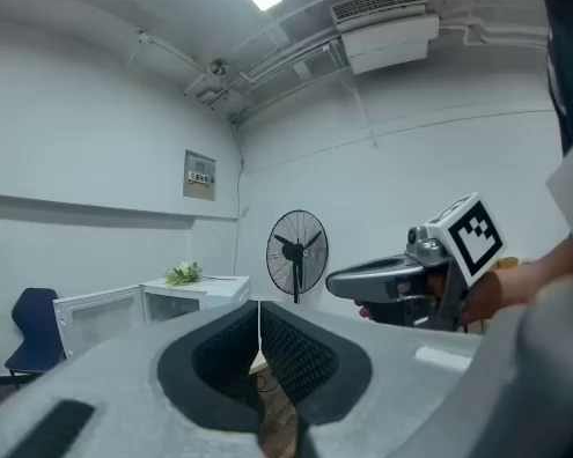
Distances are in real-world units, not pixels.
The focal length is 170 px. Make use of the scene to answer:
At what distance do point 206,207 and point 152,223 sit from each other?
2.100 feet

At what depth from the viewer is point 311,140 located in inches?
77.90

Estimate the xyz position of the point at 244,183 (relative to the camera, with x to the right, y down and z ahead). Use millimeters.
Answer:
(-585, -653, 2374)

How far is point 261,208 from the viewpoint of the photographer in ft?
7.375

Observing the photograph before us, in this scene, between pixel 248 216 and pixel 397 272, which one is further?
pixel 248 216

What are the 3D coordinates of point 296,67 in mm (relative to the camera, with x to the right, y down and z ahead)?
(202, -1993, 1689)

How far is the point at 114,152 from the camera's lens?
0.962 m

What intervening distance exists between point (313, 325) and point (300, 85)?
8.937ft

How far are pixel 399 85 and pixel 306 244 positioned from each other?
7.034 feet

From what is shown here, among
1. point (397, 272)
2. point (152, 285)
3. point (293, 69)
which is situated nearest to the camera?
point (397, 272)

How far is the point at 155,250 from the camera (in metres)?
1.439

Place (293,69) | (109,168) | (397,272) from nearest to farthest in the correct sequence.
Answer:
(397,272) < (109,168) < (293,69)

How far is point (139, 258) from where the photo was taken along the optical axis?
1289mm

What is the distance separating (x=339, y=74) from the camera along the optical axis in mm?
1754

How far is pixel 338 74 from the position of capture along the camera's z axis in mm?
1789

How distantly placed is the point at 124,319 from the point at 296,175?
2.032 m

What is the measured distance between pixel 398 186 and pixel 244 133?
2.193 meters

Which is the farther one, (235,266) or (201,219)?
(235,266)

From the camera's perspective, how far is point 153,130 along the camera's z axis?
1.277 meters

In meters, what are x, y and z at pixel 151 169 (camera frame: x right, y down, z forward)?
(-1.263, -0.558, 1.289)

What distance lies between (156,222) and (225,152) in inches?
52.84

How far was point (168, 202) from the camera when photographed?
4.770 feet

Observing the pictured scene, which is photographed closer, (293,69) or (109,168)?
(109,168)
